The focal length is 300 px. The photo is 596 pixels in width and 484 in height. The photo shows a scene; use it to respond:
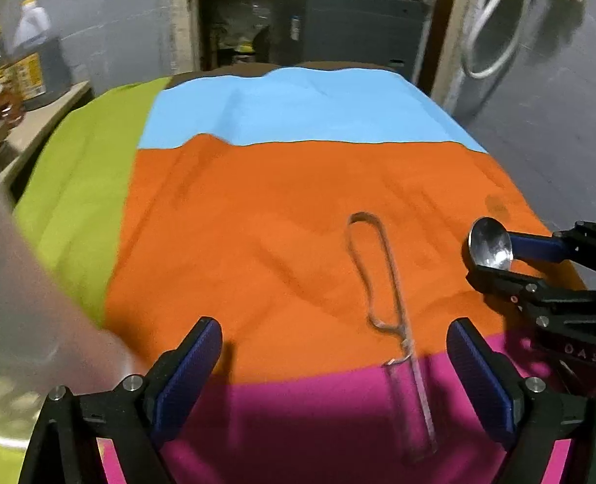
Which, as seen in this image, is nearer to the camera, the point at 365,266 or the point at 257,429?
the point at 257,429

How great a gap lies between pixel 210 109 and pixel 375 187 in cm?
18.1

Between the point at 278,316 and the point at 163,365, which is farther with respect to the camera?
the point at 278,316

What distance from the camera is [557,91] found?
17.79 inches

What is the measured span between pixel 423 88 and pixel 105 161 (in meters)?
0.92

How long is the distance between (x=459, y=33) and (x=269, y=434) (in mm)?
920

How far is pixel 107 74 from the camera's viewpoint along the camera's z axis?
0.49 metres

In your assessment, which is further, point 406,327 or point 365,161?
point 365,161

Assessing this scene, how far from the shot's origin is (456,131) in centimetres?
28.8

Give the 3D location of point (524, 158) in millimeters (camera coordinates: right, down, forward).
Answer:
(609, -228, 622)

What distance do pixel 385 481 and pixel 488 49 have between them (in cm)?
95.5

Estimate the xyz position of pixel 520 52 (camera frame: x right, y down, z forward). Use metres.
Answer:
(0.582, -0.519, 0.517)

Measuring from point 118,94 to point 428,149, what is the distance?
41.3 cm

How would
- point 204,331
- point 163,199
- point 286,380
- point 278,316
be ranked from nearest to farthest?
point 204,331 < point 286,380 < point 278,316 < point 163,199

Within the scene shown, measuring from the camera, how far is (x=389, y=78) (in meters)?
0.35

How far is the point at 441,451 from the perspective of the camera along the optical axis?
0.339ft

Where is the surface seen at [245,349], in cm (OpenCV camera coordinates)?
(-2.7, 5.3, 14.1)

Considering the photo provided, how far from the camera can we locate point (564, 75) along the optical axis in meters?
0.41

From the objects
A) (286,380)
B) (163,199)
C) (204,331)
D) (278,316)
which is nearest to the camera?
(204,331)

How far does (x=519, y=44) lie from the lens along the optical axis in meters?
0.51

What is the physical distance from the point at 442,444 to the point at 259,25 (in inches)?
76.91

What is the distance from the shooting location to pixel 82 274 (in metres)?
0.16

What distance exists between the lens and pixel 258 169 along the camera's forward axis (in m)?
0.23
